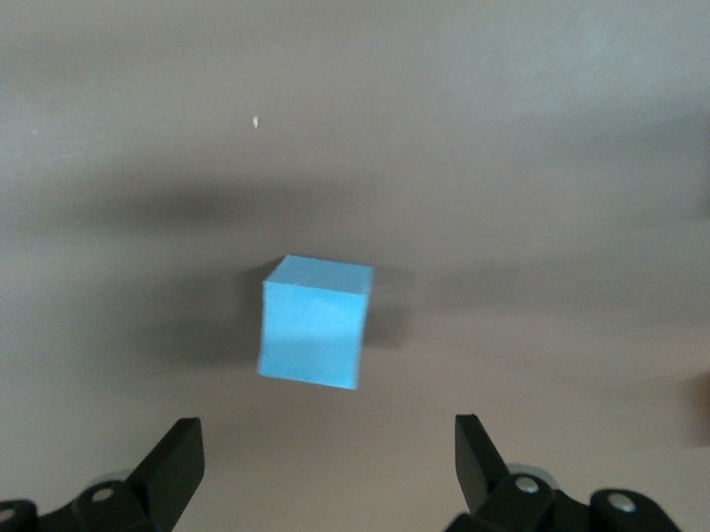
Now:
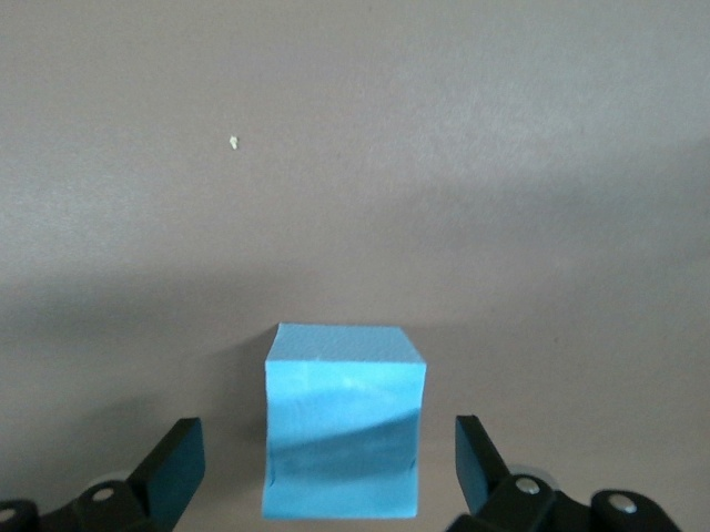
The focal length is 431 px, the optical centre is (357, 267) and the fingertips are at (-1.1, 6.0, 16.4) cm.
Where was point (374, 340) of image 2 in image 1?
[346, 274]
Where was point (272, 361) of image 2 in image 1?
[267, 280]
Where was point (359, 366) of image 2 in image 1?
[324, 292]
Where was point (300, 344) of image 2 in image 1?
[294, 271]
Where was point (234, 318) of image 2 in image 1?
[256, 248]
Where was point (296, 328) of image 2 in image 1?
[298, 259]
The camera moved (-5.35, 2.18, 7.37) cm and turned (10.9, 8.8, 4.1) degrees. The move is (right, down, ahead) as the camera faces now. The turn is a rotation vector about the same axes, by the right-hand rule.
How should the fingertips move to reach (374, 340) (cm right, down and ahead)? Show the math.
In image 1: (346, 274)
Lens distortion: small
Corrected for the turn = (346, 274) rotated by (-10.9, -8.8, -4.1) degrees = (281, 361)
Disparity in x = 281 − 374 = -93 px
Pixels from centre = 281 − 357 = -76 px
Depth = (focal length × move right − pixels from centre × move ahead) ÷ disparity = (431 × (-5.35) − (-76) × 7.37) ÷ (-93) = (-2305.85 − (-560.12)) ÷ (-93) = -1745.73 ÷ (-93) = 18.8 cm
Right of the camera = (x − centre x) × depth ÷ focal length = (374 − 357) × 18.8 ÷ 431 = 0.7 cm
Down from the camera = (y − centre y) × depth ÷ focal length = (340 − 267) × 18.8 ÷ 431 = 3.2 cm
From the fingertips = (right, down, depth) − fingertips = (0.7, 3.2, 18.8) − (-1.1, 6.0, 16.4) = (1.8, -2.8, 2.4) cm
Would closing now pinch that exact spot? no
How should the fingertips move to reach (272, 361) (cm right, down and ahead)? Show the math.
In image 1: (267, 280)
Lens distortion: small
Corrected for the turn = (267, 280) rotated by (-10.9, -8.8, -4.1) degrees = (196, 376)
Disparity in x = 196 − 272 = -76 px
Pixels from centre = 196 − 357 = -161 px
Depth = (focal length × move right − pixels from centre × move ahead) ÷ disparity = (431 × (-5.35) − (-161) × 7.37) ÷ (-76) = (-2305.85 − (-1186.57)) ÷ (-76) = -1119.28 ÷ (-76) = 14.7 cm
Right of the camera = (x − centre x) × depth ÷ focal length = (272 − 357) × 14.7 ÷ 431 = -2.9 cm
Down from the camera = (y − centre y) × depth ÷ focal length = (361 − 267) × 14.7 ÷ 431 = 3.2 cm
From the fingertips = (right, down, depth) − fingertips = (-2.9, 3.2, 14.7) − (-1.1, 6.0, 16.4) = (-1.8, -2.8, -1.7) cm
Would closing now pinch that exact spot? no
